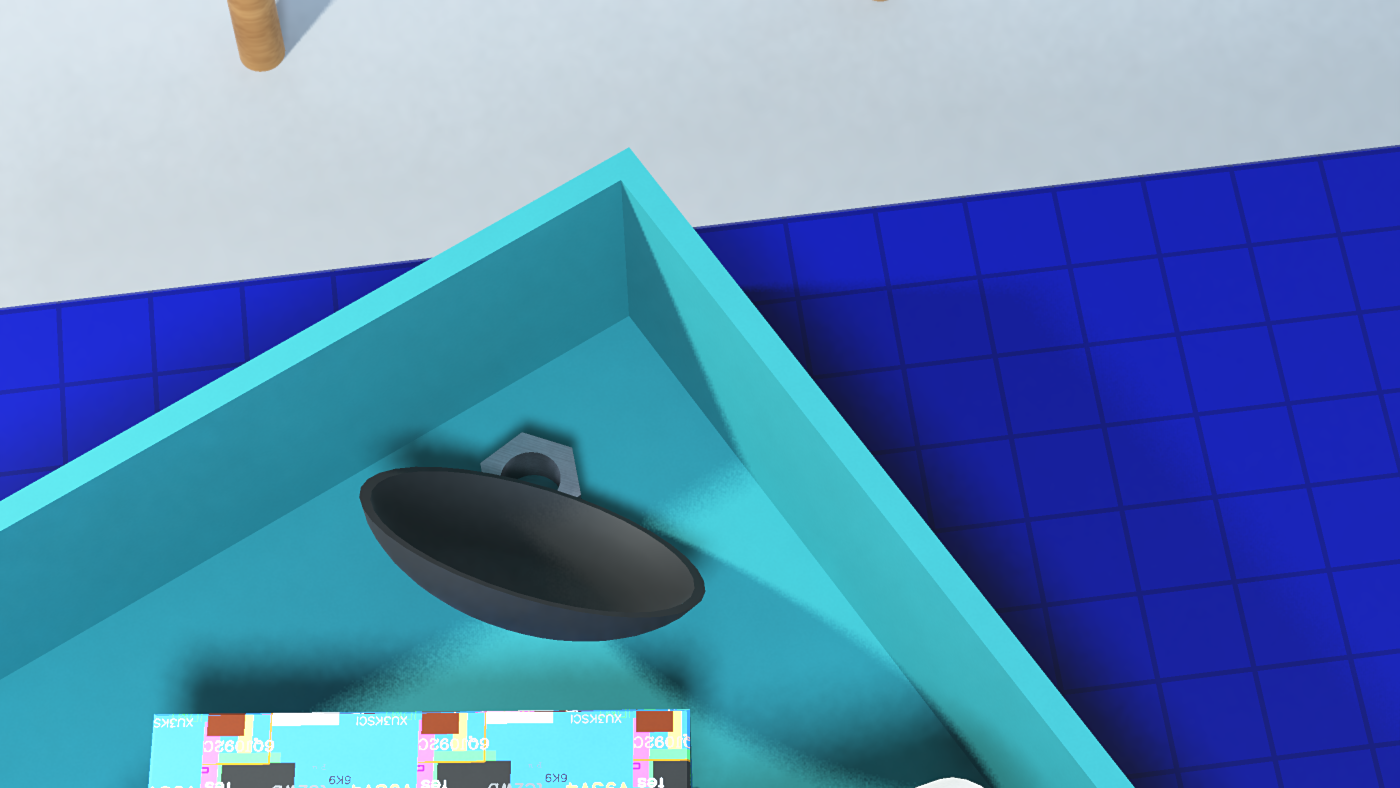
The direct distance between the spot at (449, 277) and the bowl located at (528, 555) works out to 0.079 meters.
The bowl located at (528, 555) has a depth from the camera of 0.927 meters.
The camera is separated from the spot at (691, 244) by 0.912 meters.
